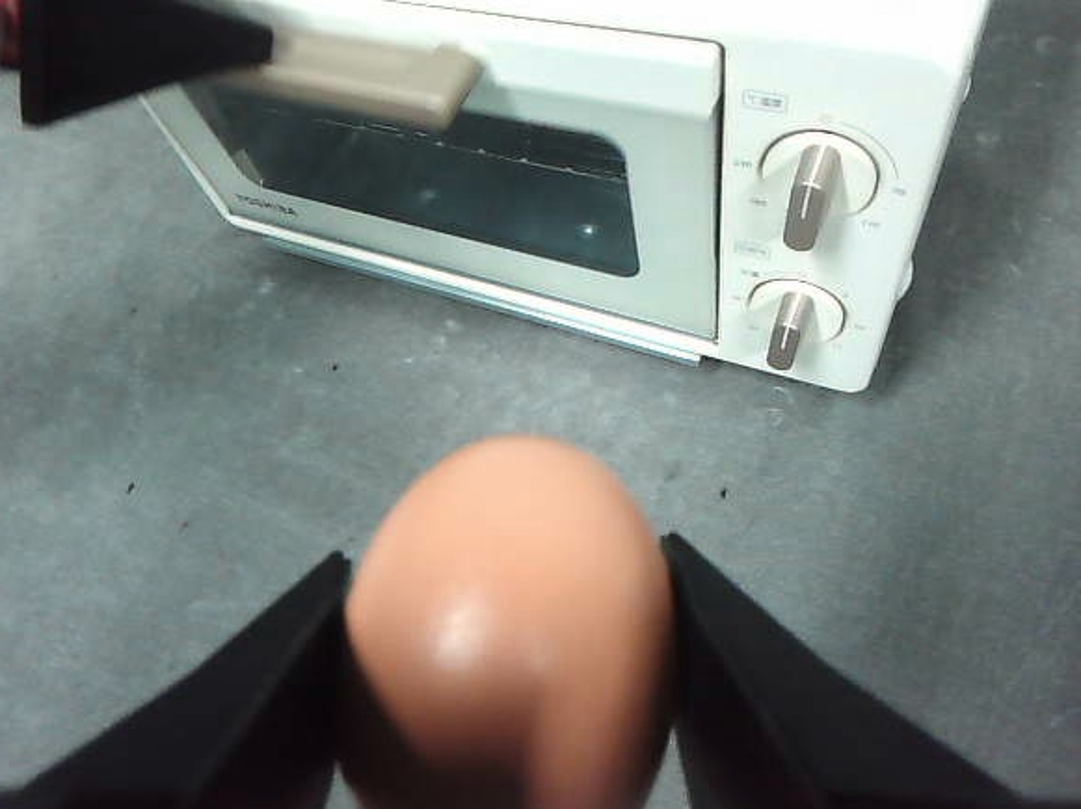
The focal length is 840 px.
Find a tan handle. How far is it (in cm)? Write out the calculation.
Pixel: (393, 82)
Opposite edges: (345, 109), (361, 39)
Span in pixels = √((361 - 345)² + (109 - 39)²) = 72 px
Actual span ≈ 2.6 cm
Depth = focal length · actual span / span in pixels = 840 · 2.6 / 72 = 30.3 cm
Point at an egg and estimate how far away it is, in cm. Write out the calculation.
Pixel: (508, 605)
Opposite edges: (346, 627), (672, 627)
Span in pixels = 672 - 346 = 326 px
Actual span ≈ 3.8 cm
Depth = focal length · actual span / span in pixels = 840 · 3.8 / 326 = 9.8 cm
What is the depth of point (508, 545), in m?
0.09
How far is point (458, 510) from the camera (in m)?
0.10
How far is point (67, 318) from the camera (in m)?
0.52
